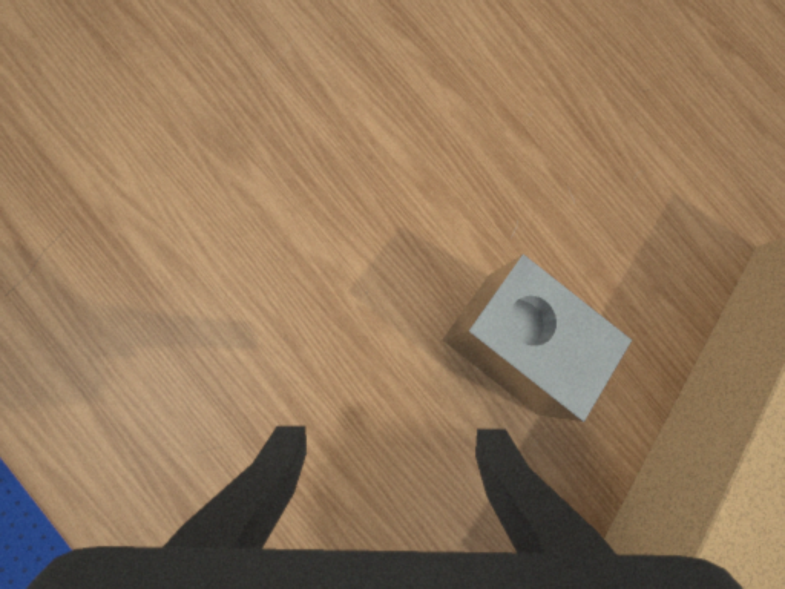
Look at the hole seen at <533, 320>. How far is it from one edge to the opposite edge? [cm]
2 cm
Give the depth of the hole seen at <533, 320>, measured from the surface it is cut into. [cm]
1 cm
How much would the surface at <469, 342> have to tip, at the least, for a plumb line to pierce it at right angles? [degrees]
89°
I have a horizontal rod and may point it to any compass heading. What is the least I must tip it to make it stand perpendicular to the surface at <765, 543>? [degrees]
90°
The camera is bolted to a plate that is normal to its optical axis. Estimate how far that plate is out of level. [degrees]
15°
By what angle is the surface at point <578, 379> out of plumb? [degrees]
90°
